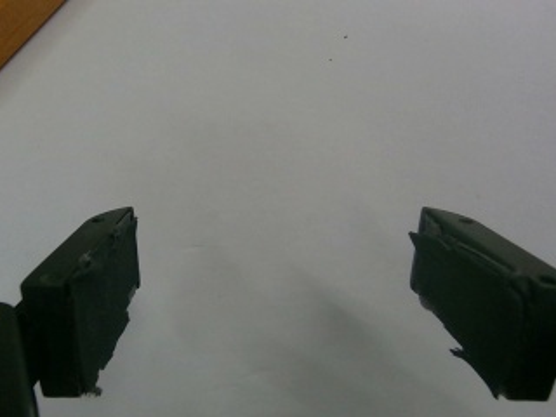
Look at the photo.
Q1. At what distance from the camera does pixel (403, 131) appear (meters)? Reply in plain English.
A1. Pixel (403, 131) is at a depth of 0.181 meters.

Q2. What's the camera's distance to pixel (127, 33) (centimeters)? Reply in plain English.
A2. The distance between the lens and pixel (127, 33) is 18.3 centimeters.

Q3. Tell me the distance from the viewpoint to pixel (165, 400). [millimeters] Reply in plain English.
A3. Looking through the camera, pixel (165, 400) is about 108 millimeters away.

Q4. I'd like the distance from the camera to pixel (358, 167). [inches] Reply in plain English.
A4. Pixel (358, 167) sits 6.5 inches from the camera.

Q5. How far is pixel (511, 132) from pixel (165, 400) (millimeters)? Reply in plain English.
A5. Measured in 3D, the distance from pixel (511, 132) to pixel (165, 400) is 194 millimeters.

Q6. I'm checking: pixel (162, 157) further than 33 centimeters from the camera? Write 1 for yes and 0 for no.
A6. 0

